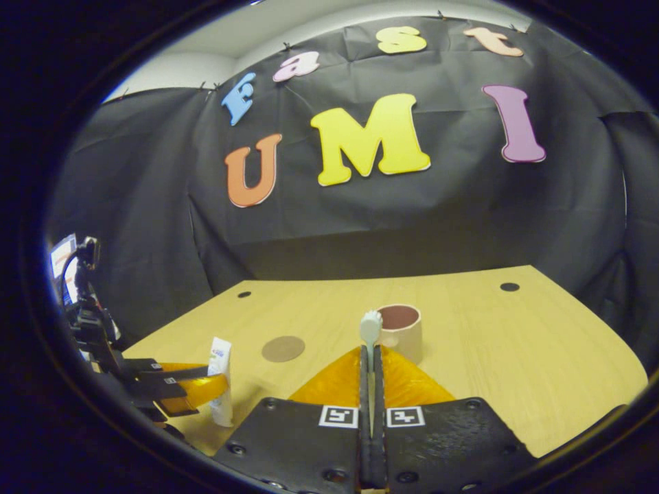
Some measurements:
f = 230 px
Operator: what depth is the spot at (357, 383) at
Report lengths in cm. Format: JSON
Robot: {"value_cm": 9.2}
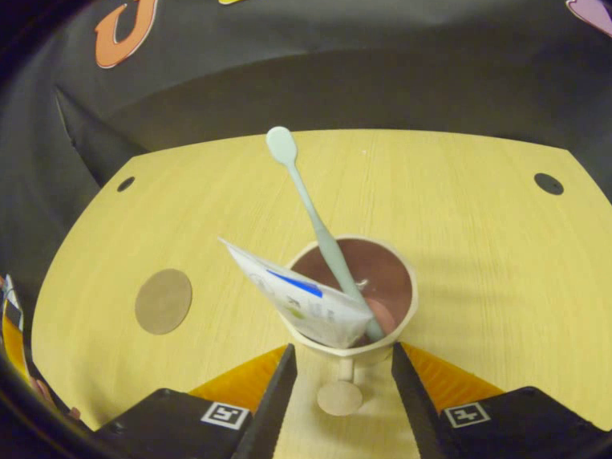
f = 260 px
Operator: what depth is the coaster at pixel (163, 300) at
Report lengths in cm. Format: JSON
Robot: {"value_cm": 25.5}
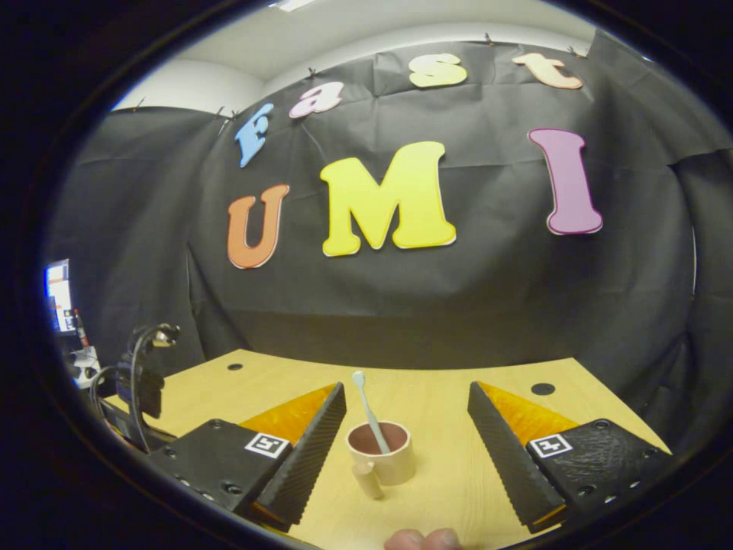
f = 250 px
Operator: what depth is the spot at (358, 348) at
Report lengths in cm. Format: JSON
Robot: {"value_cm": 62.5}
